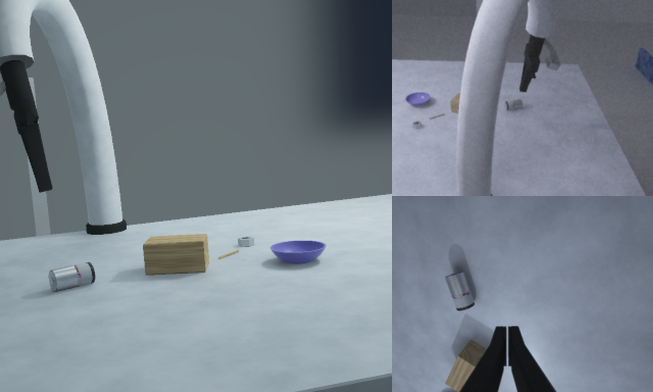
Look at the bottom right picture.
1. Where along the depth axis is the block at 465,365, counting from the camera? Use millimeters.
Roughly 264 mm from the viewpoint.
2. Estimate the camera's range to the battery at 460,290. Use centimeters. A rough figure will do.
Roughly 24 cm from the viewpoint.
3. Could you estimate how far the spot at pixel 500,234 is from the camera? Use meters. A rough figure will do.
0.22 m.
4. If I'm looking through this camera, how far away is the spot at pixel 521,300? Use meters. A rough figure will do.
About 0.26 m.
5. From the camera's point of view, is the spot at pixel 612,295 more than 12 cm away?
Yes
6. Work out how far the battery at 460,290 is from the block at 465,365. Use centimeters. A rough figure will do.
Somewhere around 14 cm.
